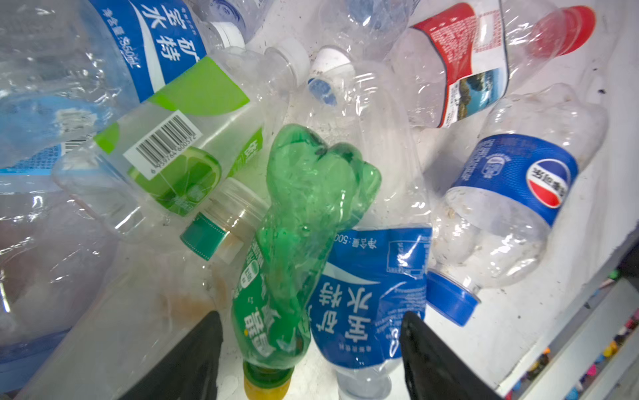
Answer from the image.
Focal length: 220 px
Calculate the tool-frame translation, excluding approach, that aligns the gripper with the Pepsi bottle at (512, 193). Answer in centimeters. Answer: right 12.2 centimeters; up 2.8 centimeters
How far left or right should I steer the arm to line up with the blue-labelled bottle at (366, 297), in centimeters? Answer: right 2.9 centimeters
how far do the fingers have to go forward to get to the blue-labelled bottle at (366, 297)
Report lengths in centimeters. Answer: 2.3 centimeters
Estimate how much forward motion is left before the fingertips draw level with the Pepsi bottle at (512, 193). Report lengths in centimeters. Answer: 6.0 centimeters
